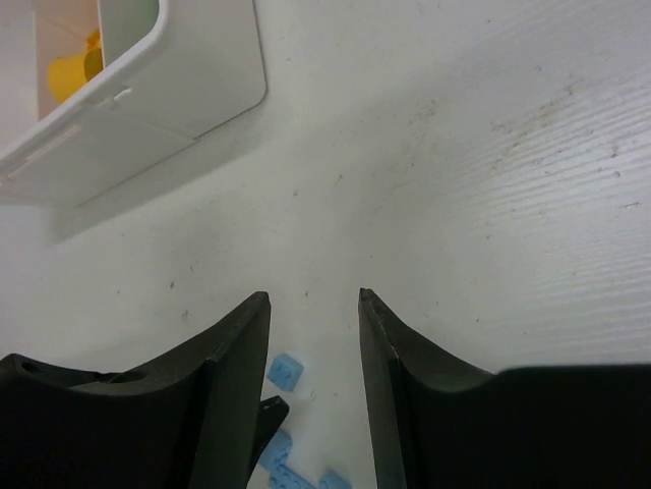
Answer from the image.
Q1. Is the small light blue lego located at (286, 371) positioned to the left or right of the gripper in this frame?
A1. The answer is left.

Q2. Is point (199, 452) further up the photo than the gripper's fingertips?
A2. No.

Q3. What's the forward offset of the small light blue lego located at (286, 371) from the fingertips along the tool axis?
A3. Roughly 1.7 cm.

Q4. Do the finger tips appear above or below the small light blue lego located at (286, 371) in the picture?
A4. In the picture, the finger tips are above the small light blue lego located at (286, 371).

